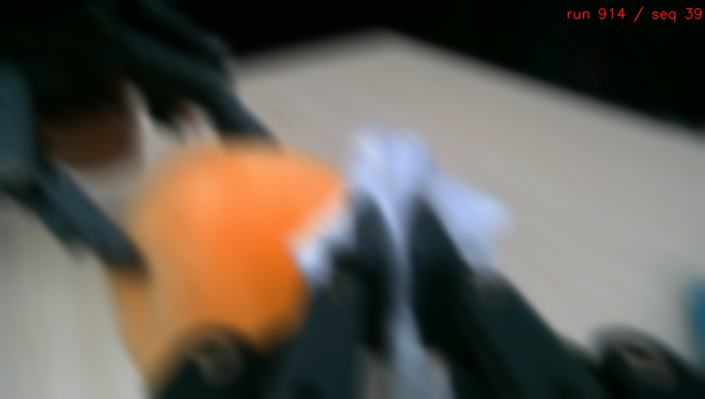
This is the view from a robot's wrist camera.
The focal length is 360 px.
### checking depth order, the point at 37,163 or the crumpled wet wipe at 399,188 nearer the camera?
The crumpled wet wipe at 399,188 is in front.

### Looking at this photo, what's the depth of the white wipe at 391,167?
I'd say 3.9 inches.

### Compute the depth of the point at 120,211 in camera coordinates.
11.3 inches, roughly.

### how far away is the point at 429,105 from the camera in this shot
The camera is 17.8 inches from the point at 429,105.

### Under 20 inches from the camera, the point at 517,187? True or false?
True

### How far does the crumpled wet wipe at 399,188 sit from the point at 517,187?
Just about 10.1 inches.

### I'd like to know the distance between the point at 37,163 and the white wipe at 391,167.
I'd say 4.6 inches.

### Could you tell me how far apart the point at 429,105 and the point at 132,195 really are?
The distance is about 13.4 inches.

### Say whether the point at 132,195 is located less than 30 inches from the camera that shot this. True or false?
True

